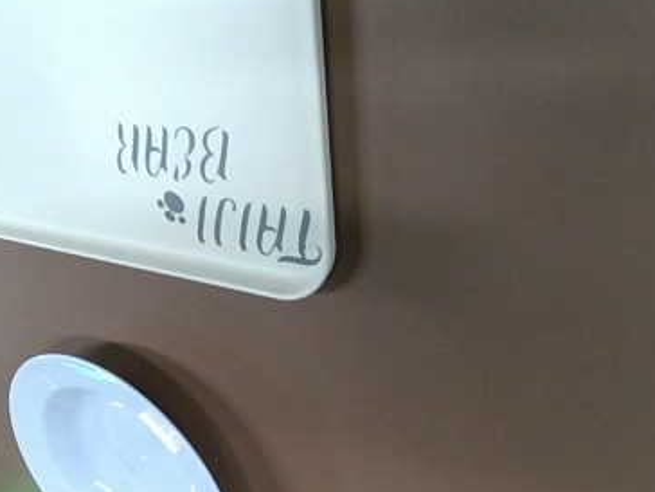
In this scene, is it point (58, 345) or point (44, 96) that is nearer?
point (44, 96)

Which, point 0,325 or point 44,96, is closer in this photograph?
point 44,96

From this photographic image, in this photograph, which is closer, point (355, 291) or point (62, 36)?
point (355, 291)

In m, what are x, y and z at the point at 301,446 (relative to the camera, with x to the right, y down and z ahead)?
(-0.016, 0.123, 0.421)

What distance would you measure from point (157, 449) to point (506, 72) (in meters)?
0.357

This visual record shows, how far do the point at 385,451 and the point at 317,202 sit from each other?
149 mm

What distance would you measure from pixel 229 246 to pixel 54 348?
0.734ft

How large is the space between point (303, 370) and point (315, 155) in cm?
13.0

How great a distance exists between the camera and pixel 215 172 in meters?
0.365

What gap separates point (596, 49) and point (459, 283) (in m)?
0.113

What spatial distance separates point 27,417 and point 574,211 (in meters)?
0.431

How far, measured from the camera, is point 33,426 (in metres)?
0.523

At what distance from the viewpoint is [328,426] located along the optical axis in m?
0.402

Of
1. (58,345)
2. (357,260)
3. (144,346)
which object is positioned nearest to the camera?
(357,260)

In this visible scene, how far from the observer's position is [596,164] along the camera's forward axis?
10.77 inches

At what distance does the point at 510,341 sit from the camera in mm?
321

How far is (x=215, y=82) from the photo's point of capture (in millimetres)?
343

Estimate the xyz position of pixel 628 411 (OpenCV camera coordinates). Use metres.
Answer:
(0.130, 0.072, 0.305)

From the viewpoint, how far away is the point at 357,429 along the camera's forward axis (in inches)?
15.39

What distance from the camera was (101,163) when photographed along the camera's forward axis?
406mm

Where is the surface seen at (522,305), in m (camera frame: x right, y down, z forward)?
(0.085, 0.027, 0.311)

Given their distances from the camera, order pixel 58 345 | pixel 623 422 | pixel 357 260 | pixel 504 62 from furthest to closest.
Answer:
pixel 58 345 > pixel 357 260 > pixel 623 422 > pixel 504 62

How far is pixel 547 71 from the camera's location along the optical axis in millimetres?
269
